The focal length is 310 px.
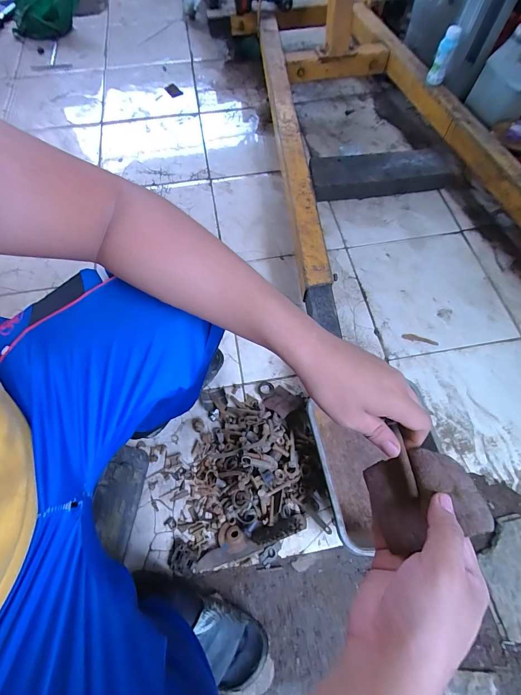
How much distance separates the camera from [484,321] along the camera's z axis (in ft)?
2.941

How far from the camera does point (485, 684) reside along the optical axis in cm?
58.0

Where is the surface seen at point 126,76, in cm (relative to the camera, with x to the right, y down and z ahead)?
(-58.7, -118.8, 137.1)

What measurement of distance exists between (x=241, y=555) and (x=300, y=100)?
1.731 metres

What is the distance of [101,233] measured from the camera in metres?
0.281

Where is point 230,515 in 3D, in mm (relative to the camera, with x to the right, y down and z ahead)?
(-65, 369, 687)

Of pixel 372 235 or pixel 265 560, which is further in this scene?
pixel 372 235

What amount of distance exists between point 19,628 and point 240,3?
2066mm

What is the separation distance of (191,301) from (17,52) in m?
1.806

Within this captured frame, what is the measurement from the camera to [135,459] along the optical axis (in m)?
0.669

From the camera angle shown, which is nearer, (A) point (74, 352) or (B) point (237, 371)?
(A) point (74, 352)

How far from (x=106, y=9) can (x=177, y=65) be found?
50.4cm

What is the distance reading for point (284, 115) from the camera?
1009 millimetres

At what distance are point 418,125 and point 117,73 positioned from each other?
129.5 cm

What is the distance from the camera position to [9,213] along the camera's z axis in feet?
0.783

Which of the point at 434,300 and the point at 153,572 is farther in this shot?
the point at 434,300

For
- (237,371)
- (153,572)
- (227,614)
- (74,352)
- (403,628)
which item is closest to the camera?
(403,628)

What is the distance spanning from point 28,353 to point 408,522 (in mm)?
440

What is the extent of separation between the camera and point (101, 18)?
1405 mm

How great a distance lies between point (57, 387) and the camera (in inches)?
14.60

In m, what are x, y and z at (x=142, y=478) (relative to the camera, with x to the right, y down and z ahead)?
(-0.274, 0.304, 0.728)

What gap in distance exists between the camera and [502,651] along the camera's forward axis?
601mm

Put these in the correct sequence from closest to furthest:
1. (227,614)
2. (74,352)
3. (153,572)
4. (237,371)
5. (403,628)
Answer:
(403,628) < (74,352) < (227,614) < (153,572) < (237,371)
